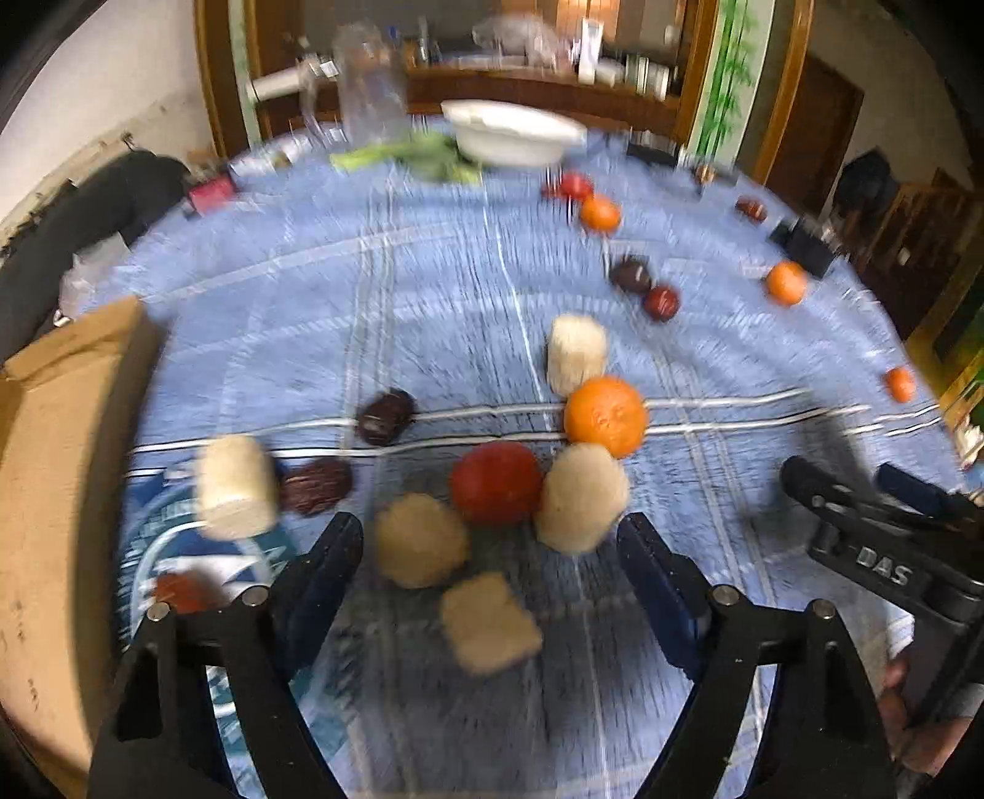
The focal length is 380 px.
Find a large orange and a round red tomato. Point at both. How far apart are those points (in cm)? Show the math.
Large orange: pixel (606, 417), depth ≈ 13.4 cm
Round red tomato: pixel (495, 483), depth ≈ 11.7 cm
Difference across the image ≈ 4.6 cm
Depth difference = 13.4 - 11.7 = 1.7 cm
Total distance = √(difference across the image² + depth difference²) = √(4.6² + 1.7²) = 4.9 cm
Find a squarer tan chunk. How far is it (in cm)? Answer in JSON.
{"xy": [491, 621], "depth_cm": 9.1}
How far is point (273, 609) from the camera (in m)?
0.064
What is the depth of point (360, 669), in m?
0.100
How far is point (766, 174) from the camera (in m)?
0.653
